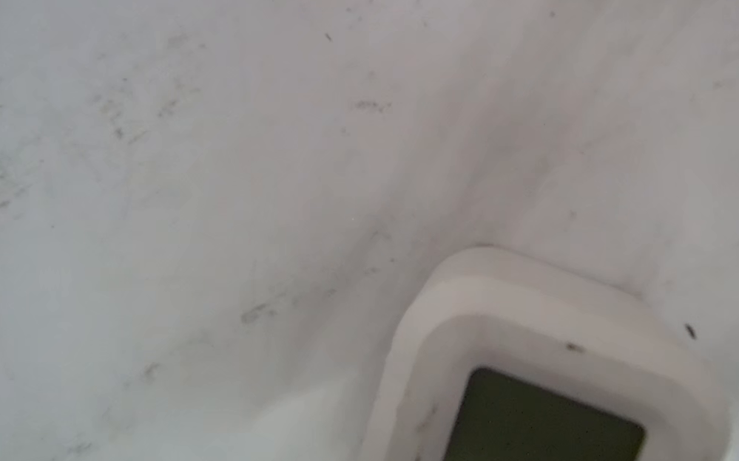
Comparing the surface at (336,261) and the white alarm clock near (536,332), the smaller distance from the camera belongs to the white alarm clock near (536,332).
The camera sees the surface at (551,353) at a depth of 0.071 m.
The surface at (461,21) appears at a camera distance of 0.097 m.
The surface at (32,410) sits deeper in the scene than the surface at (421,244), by 0.027 m.
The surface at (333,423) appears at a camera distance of 0.116 m.
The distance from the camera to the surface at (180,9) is 0.110 m.
